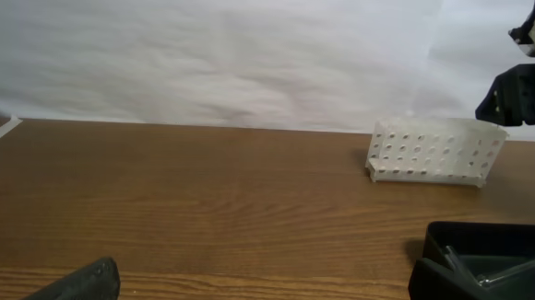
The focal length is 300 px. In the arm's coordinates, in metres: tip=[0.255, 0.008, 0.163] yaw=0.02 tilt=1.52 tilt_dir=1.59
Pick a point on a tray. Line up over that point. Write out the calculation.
Tray: at (490, 267)
Where the gripper would land: below the image
Gap right in the image: about 0.251 m
Gap up in the image: about 0.169 m
Image right, in the arm's axes = (cos(yaw), sin(yaw)) = (cos(0.02), sin(0.02)) = (1.000, 0.020)
Image up, in the arm's axes = (-sin(yaw), cos(yaw)) = (-0.020, 1.000)
Move = gap right * image right + gap up * image up = 0.251 * (1.000, 0.020) + 0.169 * (-0.020, 1.000) = (0.248, 0.174) m
Goal = tip + move = (0.255, 0.008) + (0.248, 0.174) = (0.503, 0.182) m
Distance to move = sqrt(0.248^2 + 0.174^2) = 0.303 m
Lined up to begin with (within 0.02 m)? 0.303 >= 0.02, so no
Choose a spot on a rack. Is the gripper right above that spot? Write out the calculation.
Rack: at (438, 151)
Where the gripper would land: below the image
Gap right in the image: about 0.260 m
Gap up in the image: about 0.341 m
Image right, in the arm's axes = (cos(yaw), sin(yaw)) = (cos(0.02), sin(0.02)) = (1.000, 0.020)
Image up, in the arm's axes = (-sin(yaw), cos(yaw)) = (-0.020, 1.000)
Move = gap right * image right + gap up * image up = 0.260 * (1.000, 0.020) + 0.341 * (-0.020, 1.000) = (0.253, 0.346) m
Goal = tip + move = (0.255, 0.008) + (0.253, 0.346) = (0.508, 0.354) m
Distance to move = sqrt(0.253^2 + 0.346^2) = 0.429 m
Lined up (within 0.02 m)? 0.429 >= 0.02, so no
